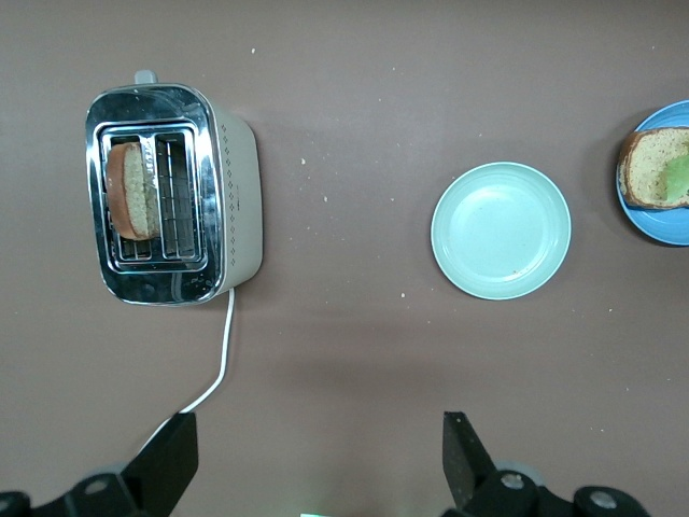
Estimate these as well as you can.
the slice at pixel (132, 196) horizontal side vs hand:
left
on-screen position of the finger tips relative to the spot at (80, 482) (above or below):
above
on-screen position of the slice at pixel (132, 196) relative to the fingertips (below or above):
above
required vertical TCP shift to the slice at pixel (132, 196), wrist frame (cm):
up by 10.7
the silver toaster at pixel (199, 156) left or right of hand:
left
